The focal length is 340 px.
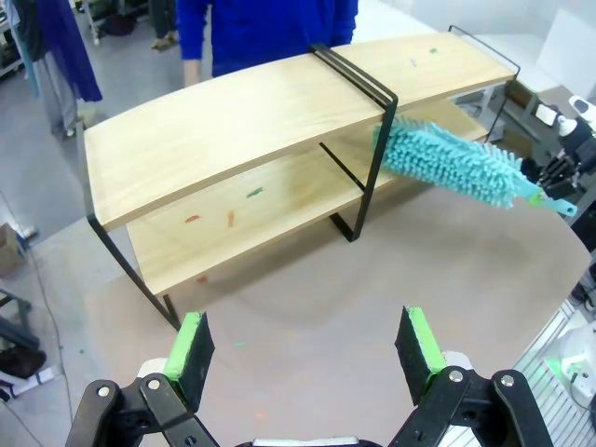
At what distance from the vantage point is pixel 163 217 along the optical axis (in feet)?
1.823

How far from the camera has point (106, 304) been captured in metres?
0.623

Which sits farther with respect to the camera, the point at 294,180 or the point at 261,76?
the point at 294,180

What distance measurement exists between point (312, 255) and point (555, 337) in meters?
0.751

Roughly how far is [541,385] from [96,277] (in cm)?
190.1

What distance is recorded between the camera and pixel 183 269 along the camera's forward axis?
1.645 feet

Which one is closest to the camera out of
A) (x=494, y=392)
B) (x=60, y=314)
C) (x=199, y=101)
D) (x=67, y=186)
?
(x=494, y=392)

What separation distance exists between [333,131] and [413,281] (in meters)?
0.400

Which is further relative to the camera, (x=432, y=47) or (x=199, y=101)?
(x=432, y=47)

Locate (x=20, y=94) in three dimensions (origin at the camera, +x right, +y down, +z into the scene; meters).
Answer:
(-3.072, -1.481, 2.592)

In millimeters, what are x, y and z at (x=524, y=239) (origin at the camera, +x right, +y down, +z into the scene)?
(590, 29, 741)

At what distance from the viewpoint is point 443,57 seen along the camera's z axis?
56.6 centimetres

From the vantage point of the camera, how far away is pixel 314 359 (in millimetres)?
585

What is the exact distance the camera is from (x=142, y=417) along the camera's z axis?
83 millimetres

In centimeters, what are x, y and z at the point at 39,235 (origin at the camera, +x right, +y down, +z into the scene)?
(-159.1, 4.1, 165.1)

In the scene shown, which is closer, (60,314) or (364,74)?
(364,74)

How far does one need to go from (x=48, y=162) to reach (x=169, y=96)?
7.406ft

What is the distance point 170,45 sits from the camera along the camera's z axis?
288.6cm

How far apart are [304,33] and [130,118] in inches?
24.09

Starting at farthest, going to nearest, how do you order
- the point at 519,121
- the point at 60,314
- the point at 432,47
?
1. the point at 519,121
2. the point at 60,314
3. the point at 432,47

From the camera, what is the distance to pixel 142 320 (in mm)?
610

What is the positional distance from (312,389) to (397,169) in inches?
16.75

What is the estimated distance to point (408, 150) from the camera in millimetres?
557
